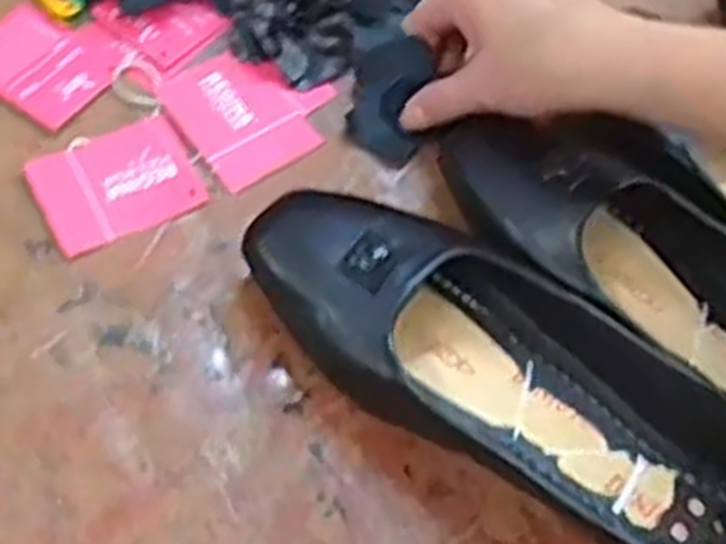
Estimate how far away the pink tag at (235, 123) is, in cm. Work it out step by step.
Endpoints: (204, 162), (335, 88)
Actual size ≈ 7.5 cm
Size in the image = sqrt((335 - 204)^2 + (162 - 88)^2) = 150 px
Focal length ≈ 1100 px
Distance = focal length * actual size / size in the image = 1100 * 7.5 / 150 = 55.0 cm
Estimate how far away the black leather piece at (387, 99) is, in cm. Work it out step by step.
Endpoints: (413, 35), (387, 166)
Actual size ≈ 6.5 cm
Size in the image = sqrt((413 - 387)^2 + (166 - 35)^2) = 134 px
Distance = focal length * actual size / size in the image = 1100 * 6.5 / 134 = 53.4 cm
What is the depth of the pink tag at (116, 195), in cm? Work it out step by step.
Endpoints: (42, 213), (189, 158)
Actual size ≈ 7.5 cm
Size in the image = sqrt((189 - 42)^2 + (213 - 158)^2) = 157 px
Distance = focal length * actual size / size in the image = 1100 * 7.5 / 157 = 52.5 cm
